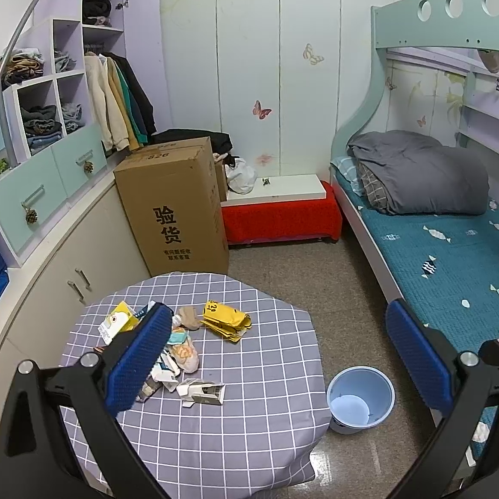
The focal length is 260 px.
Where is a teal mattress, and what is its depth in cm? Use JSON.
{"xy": [468, 268], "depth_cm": 97.7}
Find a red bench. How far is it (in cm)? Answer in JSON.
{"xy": [282, 217], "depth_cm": 168.3}
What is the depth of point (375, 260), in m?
1.221
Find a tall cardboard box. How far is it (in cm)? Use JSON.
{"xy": [175, 208], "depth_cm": 119.1}
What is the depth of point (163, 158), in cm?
108.3
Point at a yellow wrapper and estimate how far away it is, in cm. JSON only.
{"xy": [226, 320], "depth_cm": 48.0}
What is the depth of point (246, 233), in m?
1.724
